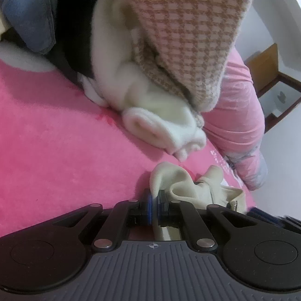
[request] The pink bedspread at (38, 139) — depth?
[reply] It's 9.9 cm away.
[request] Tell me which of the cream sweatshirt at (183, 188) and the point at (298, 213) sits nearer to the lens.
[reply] That's the cream sweatshirt at (183, 188).
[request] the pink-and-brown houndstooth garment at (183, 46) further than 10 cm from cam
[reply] Yes.
